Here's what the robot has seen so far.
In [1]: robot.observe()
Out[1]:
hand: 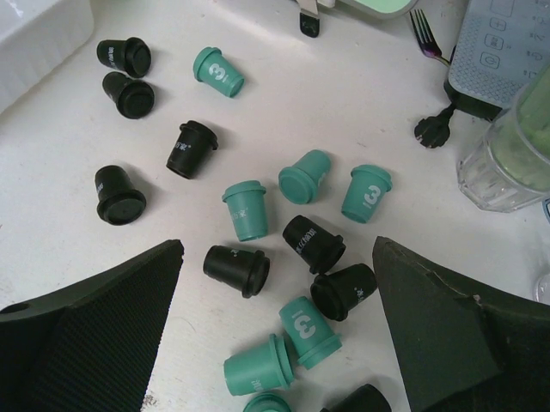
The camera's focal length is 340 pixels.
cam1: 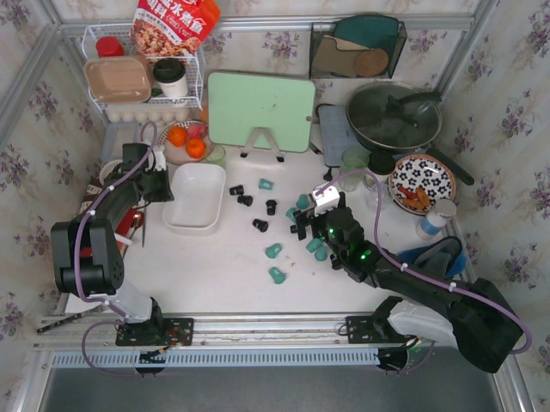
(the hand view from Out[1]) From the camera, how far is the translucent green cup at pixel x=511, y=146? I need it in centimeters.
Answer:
24.1 centimeters
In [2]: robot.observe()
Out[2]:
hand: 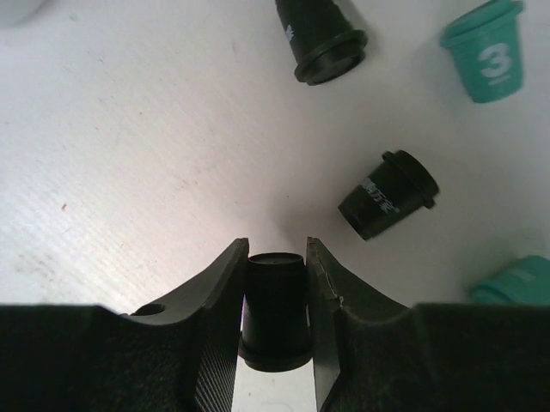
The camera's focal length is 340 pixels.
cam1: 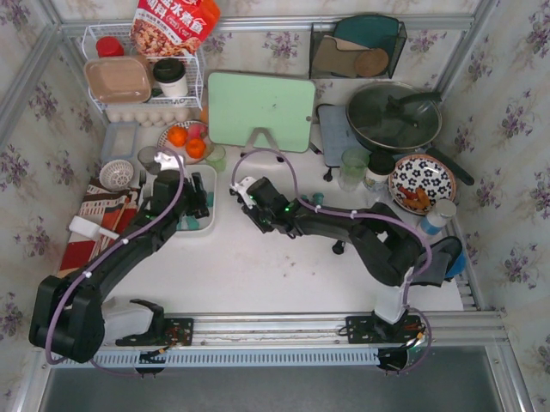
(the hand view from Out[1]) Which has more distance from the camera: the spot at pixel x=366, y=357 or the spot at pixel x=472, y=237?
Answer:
the spot at pixel x=472, y=237
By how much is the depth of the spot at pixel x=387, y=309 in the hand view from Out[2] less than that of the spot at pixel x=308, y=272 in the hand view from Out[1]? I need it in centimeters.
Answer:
20.0 centimeters
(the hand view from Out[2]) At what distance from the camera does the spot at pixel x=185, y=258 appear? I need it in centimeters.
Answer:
18.3 centimeters
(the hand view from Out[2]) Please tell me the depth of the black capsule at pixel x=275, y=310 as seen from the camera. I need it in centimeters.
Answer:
12.7 centimeters
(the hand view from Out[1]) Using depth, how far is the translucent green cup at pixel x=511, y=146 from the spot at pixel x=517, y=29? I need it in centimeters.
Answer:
16.7 centimeters
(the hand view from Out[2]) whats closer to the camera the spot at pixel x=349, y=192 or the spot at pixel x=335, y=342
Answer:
the spot at pixel x=335, y=342
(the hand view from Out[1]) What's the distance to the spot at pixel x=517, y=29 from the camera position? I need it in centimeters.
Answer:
32.4 centimeters
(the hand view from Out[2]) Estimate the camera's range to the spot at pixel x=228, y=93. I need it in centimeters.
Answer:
17.1 centimeters
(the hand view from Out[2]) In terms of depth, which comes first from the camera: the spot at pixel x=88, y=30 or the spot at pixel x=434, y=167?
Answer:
the spot at pixel x=88, y=30
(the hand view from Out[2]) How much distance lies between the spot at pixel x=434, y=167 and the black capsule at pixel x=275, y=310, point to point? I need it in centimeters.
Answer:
12.7 centimeters
